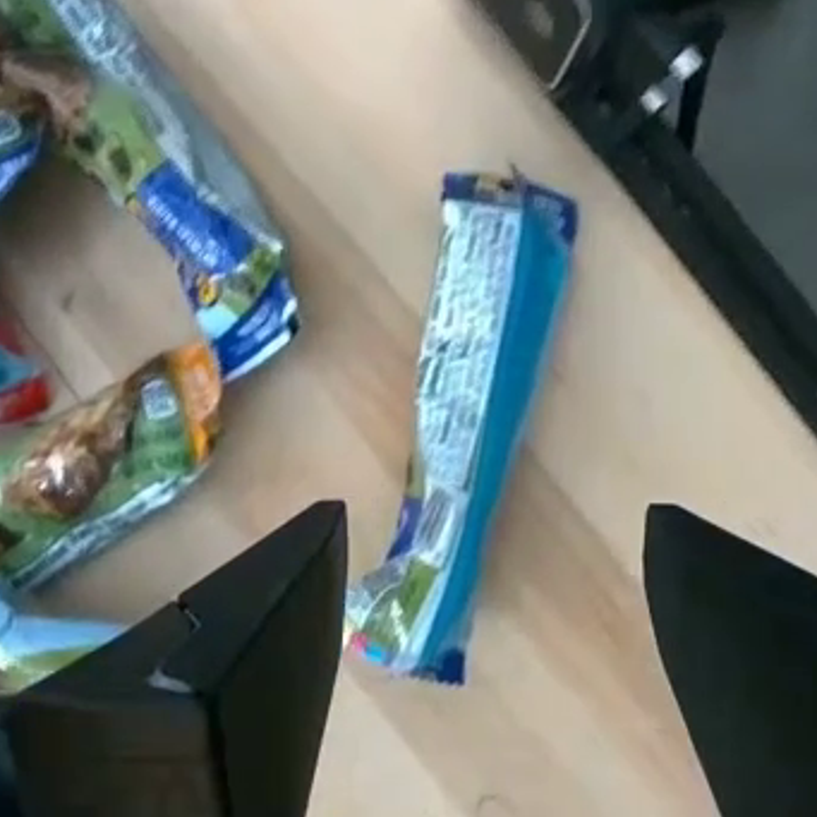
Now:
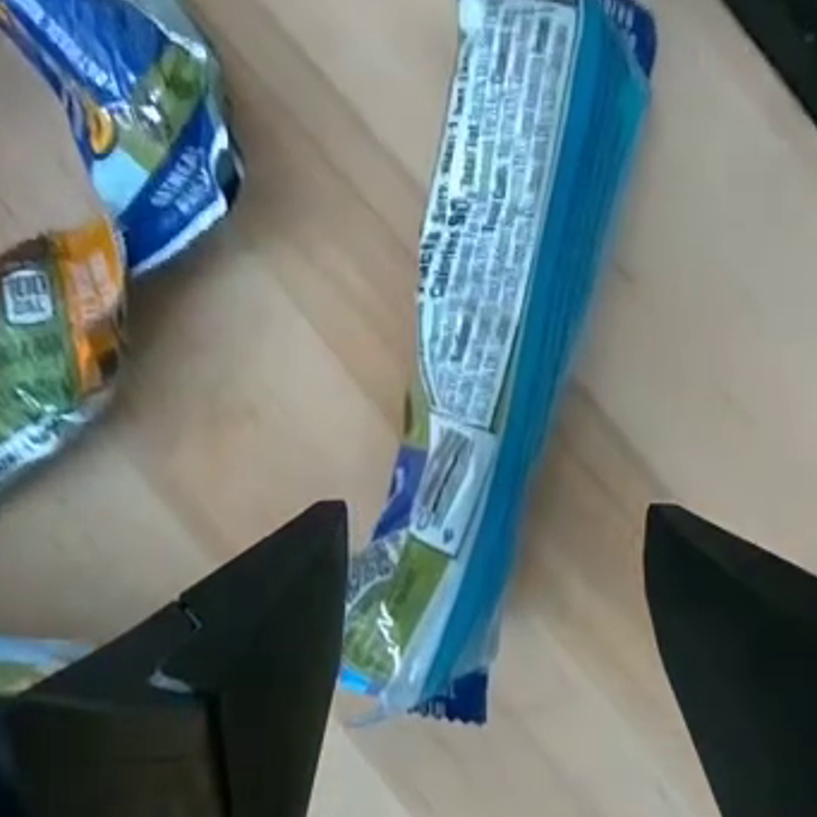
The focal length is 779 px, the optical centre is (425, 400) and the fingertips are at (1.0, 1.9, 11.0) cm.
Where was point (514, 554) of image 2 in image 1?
[481, 569]
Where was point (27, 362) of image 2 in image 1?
[159, 443]
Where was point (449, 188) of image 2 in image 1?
[436, 329]
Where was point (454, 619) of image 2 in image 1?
[440, 613]
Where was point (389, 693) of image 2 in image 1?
[397, 663]
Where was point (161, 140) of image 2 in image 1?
[248, 297]
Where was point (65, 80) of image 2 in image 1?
[183, 257]
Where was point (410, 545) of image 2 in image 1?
[413, 563]
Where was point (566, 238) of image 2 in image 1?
[514, 362]
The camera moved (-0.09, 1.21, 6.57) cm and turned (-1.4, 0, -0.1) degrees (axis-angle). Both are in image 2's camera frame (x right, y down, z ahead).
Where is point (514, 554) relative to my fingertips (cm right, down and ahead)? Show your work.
Same point in image 1: (481, 569)
Lens distortion: small
Corrected for the turn = (481, 569) rotated by (1.4, 0, 0.1) degrees = (480, 549)
Disparity in x = 480 - 514 = -34 px
Pixels from centre = 480 - 425 = 55 px
Depth = (focal length * move right - pixels from centre * move ahead) / disparity = (779 * (-0.09) - 55 * 6.57) / (-34) = (-70.11 - 361.35) / (-34) = -431.46 / (-34) = 12.7 cm
Right of the camera = (x - centre x) * depth / focal length = (514 - 425) * 12.7 / 779 = 1.5 cm
Down from the camera = (y - centre y) * depth / focal length = (554 - 400) * 12.7 / 779 = 2.5 cm
Offset = (right, down, depth) - fingertips = (1.5, 2.5, 12.7) - (1.0, 1.9, 11.0) = (0.5, 0.6, 1.7) cm
Between the fingers? maybe
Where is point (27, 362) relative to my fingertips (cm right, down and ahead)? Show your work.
Same point in image 1: (159, 443)
Lens distortion: small
Corrected for the turn = (159, 443) rotated by (1.4, 0, 0.1) degrees = (159, 423)
Disparity in x = 159 - 27 = 132 px
Pixels from centre = 159 - 425 = -266 px
Depth = (focal length * move right - pixels from centre * move ahead) / disparity = (779 * (-0.09) - (-266) * 6.57) / 132 = (-70.11 - (-1747.62)) / 132 = 1677.51 / 132 = 12.7 cm
Right of the camera = (x - centre x) * depth / focal length = (27 - 425) * 12.7 / 779 = -6.5 cm
Down from the camera = (y - centre y) * depth / focal length = (362 - 400) * 12.7 / 779 = -0.6 cm
Offset = (right, down, depth) - fingertips = (-6.5, -0.6, 12.7) - (1.0, 1.9, 11.0) = (-7.5, -2.5, 1.7) cm
Between the fingers? no
